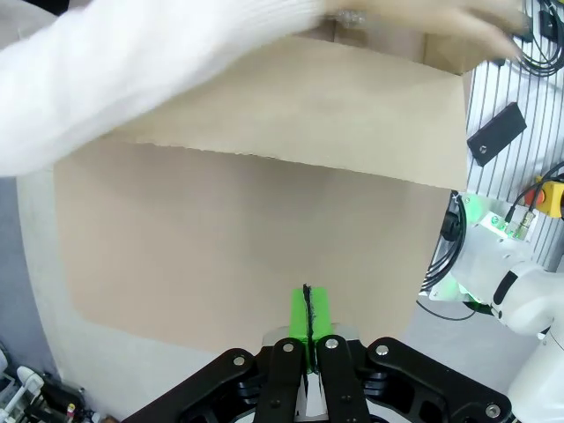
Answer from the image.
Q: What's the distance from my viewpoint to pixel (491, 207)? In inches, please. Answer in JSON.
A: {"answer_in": 21.8}
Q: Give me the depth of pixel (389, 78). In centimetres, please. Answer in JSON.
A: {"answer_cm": 25.9}
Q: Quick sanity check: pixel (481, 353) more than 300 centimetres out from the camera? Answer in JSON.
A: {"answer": false}
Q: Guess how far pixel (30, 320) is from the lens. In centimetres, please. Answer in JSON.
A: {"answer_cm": 162.2}
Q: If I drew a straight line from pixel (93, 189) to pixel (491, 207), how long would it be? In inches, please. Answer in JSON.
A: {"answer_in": 28.5}
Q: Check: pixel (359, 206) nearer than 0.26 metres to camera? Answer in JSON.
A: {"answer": false}
